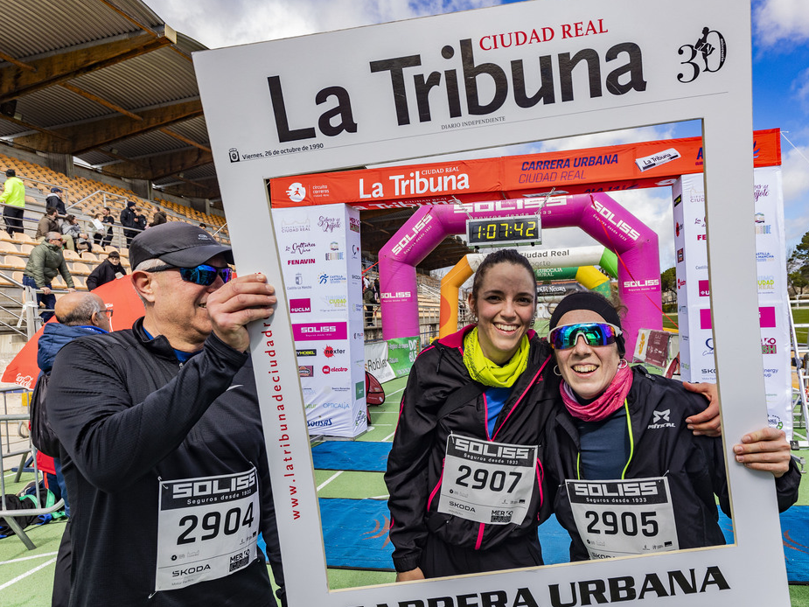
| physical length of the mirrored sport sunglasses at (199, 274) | 0.2m |
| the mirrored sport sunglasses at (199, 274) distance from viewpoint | 1.4m |
